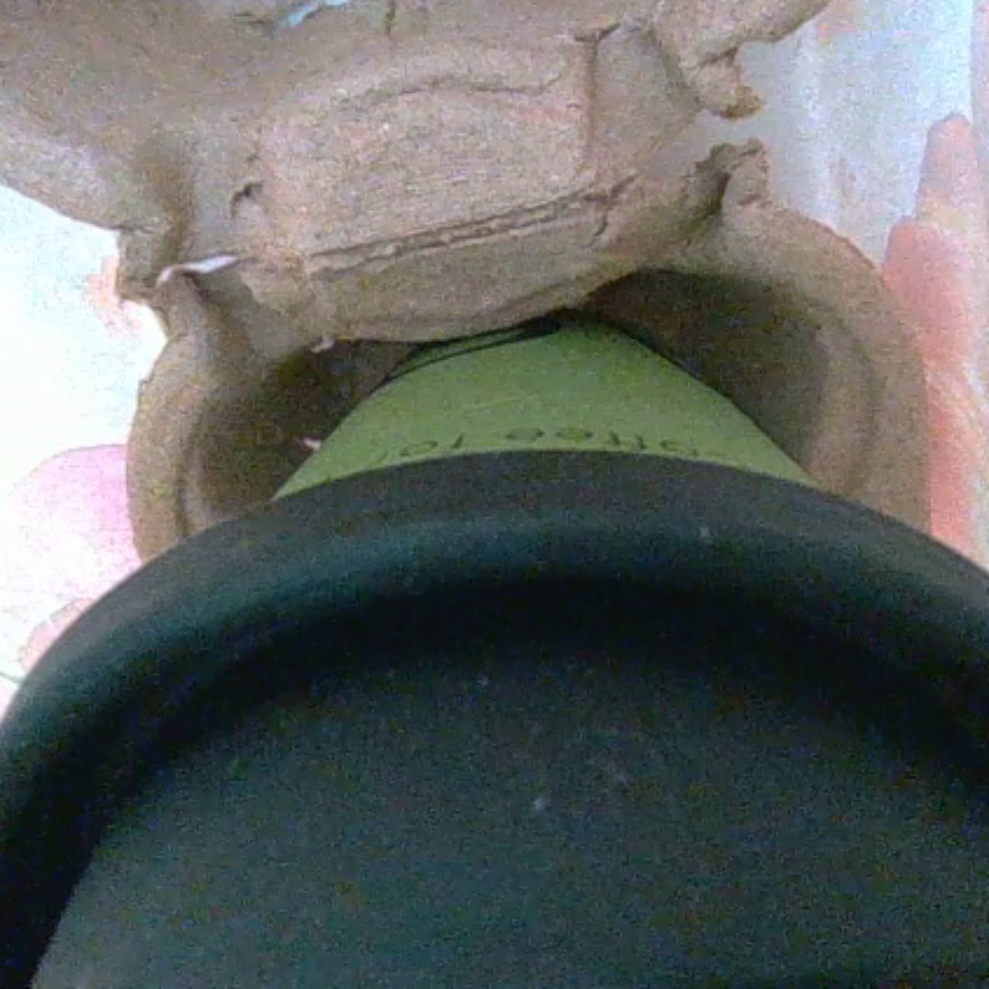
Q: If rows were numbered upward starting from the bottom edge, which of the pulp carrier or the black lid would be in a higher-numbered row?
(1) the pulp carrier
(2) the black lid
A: 1
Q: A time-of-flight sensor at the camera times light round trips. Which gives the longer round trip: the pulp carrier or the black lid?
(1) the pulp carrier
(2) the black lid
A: 1
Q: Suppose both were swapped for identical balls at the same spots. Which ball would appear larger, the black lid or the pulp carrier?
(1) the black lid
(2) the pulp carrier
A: 1
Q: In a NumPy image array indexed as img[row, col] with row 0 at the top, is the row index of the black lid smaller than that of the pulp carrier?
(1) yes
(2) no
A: 2
